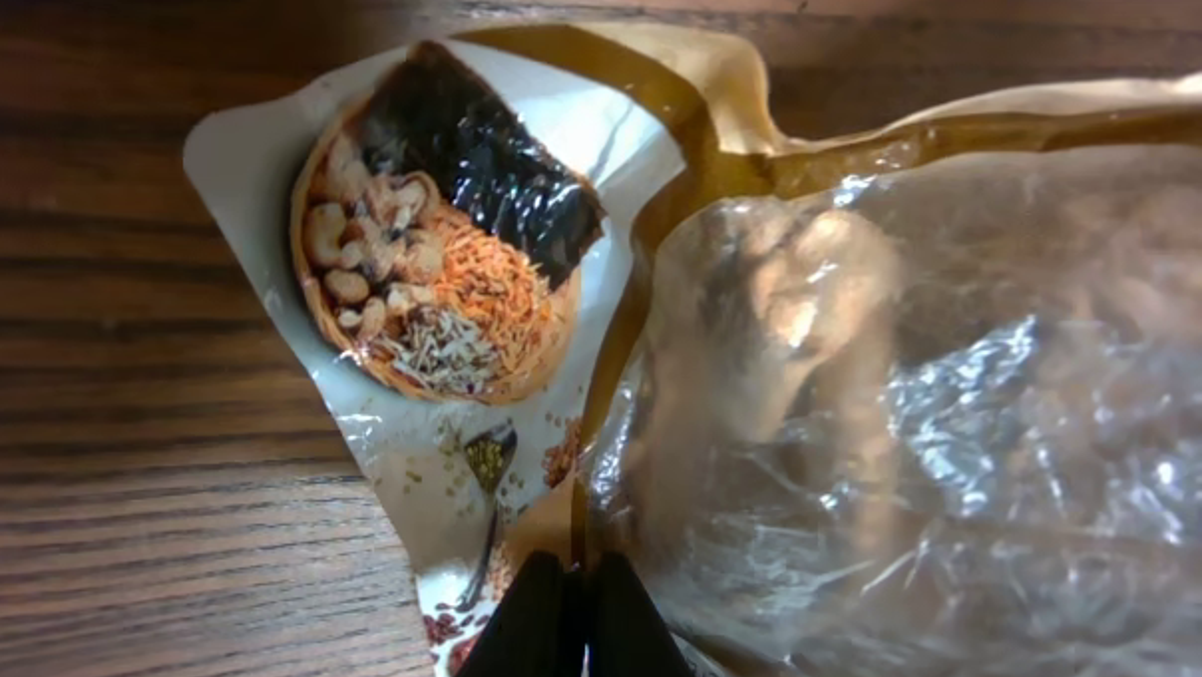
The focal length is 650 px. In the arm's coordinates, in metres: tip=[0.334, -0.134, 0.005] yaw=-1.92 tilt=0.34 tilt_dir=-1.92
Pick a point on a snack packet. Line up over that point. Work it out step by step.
Snack packet: at (785, 377)
Spot straight below the gripper: (536, 534)
Offset right in the image ≈ 0.044 m
Offset up in the image ≈ 0.022 m
Image right, in the arm's axes = (cos(yaw), sin(yaw)) = (cos(-1.92), sin(-1.92)) = (-0.342, -0.940)
Image up, in the arm's axes = (-sin(yaw), cos(yaw)) = (0.940, -0.342)
Move = offset right * image right + offset up * image up = 0.044 * (-0.342, -0.940) + 0.022 * (0.940, -0.342) = (0.006, -0.049) m
New position = tip + move = (0.334, -0.134) + (0.006, -0.049) = (0.340, -0.183) m
Length of the move = sqrt(0.006^2 + (-0.049)^2) = 0.049 m
Lined up before moving (within 0.02 m)? 0.049 >= 0.02, so no
